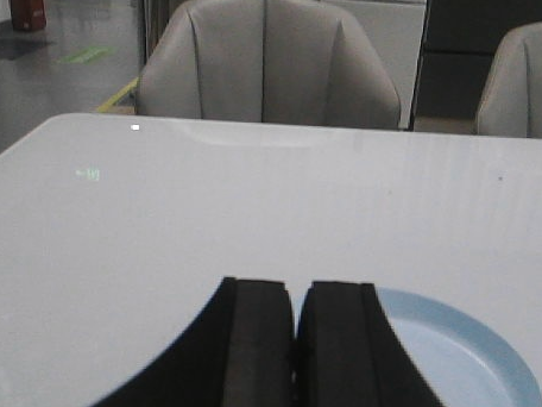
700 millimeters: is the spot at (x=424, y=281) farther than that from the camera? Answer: no
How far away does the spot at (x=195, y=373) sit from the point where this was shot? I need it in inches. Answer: Somewhere near 3.3 inches.
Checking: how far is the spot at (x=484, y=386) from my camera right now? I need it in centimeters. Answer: The camera is 38.1 centimeters from the spot at (x=484, y=386).
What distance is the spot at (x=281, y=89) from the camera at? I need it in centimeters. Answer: 115.7 centimeters.
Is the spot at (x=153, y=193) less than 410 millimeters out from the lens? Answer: no
